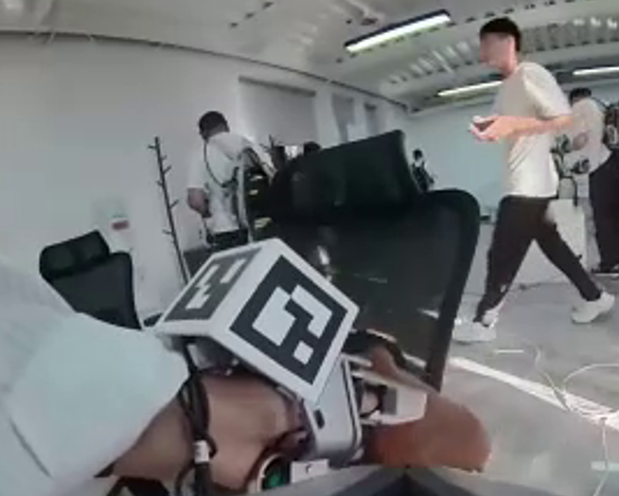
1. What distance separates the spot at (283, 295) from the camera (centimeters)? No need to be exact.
In this image, the depth of the spot at (283, 295) is roughly 19 centimetres.
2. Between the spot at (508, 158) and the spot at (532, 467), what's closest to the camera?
The nearer to the camera, of the spot at (508, 158) and the spot at (532, 467), is the spot at (532, 467).
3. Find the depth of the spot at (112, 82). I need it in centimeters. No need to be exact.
From the lens, the spot at (112, 82) is about 307 centimetres away.
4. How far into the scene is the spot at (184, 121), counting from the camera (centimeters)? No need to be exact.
The distance between the camera and the spot at (184, 121) comes out to 360 centimetres.
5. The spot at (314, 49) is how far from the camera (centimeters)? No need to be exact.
The spot at (314, 49) lies at roughly 448 centimetres from the camera.
